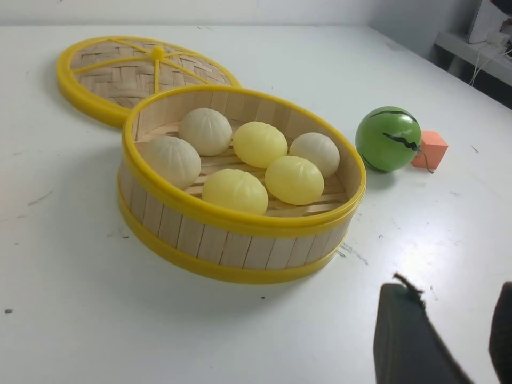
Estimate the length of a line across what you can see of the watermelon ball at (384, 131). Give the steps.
Physical size ~ 7.3 cm
Edge pixels: (372, 111), (404, 165)
Apparent size = sqrt((404 - 372)**2 + (165 - 111)**2) = 63 px
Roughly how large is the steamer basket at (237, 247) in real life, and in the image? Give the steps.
Physical size ~ 19.1 cm
Edge pixels: (123, 150), (349, 220)
Apparent size = sqrt((349 - 123)**2 + (220 - 150)**2) = 237 px
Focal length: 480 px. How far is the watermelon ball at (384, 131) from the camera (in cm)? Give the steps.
Distance from the camera = focal length * physical size / apparent size = 480 * 7.3 / 63 = 55.6 cm
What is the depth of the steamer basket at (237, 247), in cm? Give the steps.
Distance from the camera = focal length * physical size / apparent size = 480 * 19.1 / 237 = 38.7 cm
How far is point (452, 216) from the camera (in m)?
0.55
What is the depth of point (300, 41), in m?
0.92
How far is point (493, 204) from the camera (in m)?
0.60
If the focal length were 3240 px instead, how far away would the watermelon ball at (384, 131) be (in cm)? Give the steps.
Distance from the camera = focal length * physical size / apparent size = 3240 * 7.3 / 63 = 375.4 cm
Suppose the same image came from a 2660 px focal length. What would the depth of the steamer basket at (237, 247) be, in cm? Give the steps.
Distance from the camera = focal length * physical size / apparent size = 2660 * 19.1 / 237 = 214.4 cm
